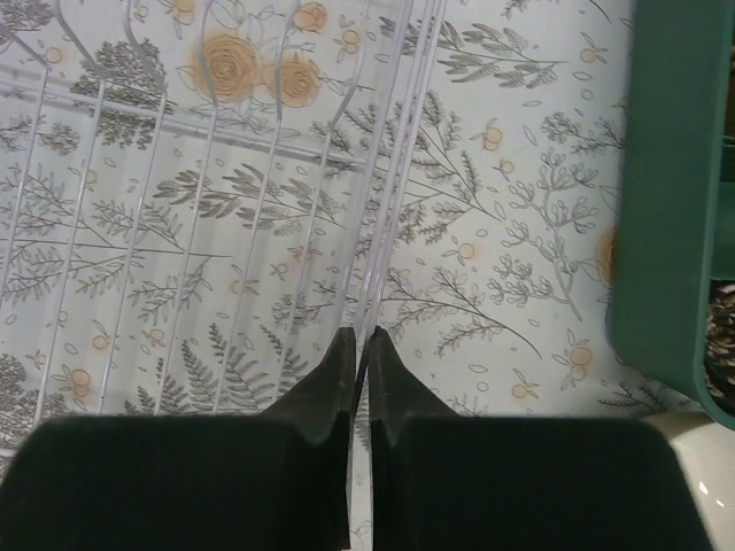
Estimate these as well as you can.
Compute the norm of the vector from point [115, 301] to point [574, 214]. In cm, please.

around 27.6 centimetres

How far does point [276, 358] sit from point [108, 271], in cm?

around 11.1 centimetres

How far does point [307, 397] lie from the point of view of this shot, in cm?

around 8.8 centimetres

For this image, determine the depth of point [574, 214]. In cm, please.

around 26.6 centimetres

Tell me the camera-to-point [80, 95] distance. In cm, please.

around 25.8 centimetres

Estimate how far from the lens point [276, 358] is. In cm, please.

around 26.6 centimetres

